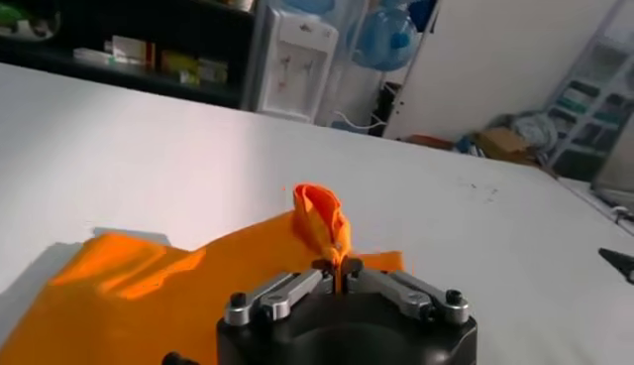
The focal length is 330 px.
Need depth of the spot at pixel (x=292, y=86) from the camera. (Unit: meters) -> About 1.573 meters.
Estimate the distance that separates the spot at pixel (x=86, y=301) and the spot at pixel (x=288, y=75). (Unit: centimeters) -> About 142.7 centimeters.
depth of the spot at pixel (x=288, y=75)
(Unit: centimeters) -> About 152.5 centimeters.
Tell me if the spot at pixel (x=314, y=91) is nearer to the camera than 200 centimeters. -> Yes.
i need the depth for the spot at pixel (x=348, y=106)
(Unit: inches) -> About 82.0 inches.
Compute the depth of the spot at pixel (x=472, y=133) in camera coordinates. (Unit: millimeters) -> About 2434 millimeters.
